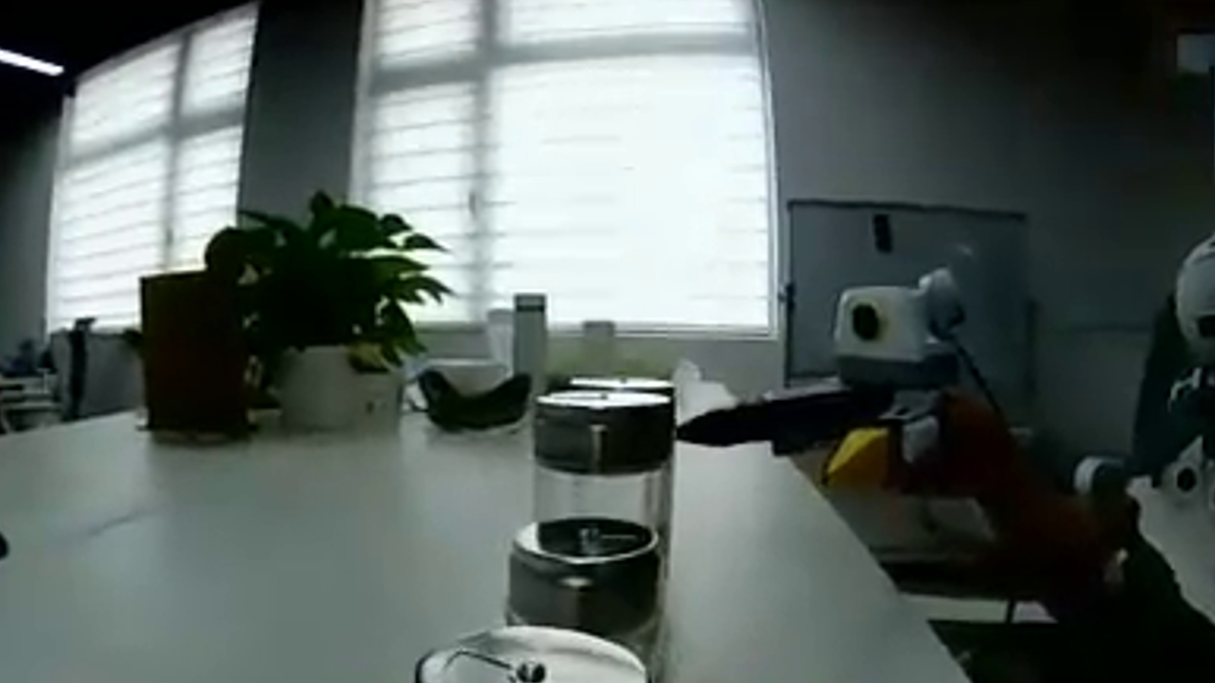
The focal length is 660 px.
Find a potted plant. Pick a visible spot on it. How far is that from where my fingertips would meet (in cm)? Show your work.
Where the fingertips would meet: pixel (525, 666), depth ~ 12.4 cm
Potted plant: pixel (332, 284), depth ~ 93.6 cm
Forward = object depth - fingertip depth = 93.6 - 12.4 = 81.2 cm
Right of the fingertips ~ -30.1 cm
Down from the fingertips ~ -23.7 cm
Distance = sqrt(forward**2 + right**2 + down**2) = sqrt(81.2**2 + (-30.1)**2 + (-23.7)**2) = 89.8 cm
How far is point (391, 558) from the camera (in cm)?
42.2
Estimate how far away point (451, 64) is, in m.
2.513
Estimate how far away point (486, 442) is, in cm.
88.9
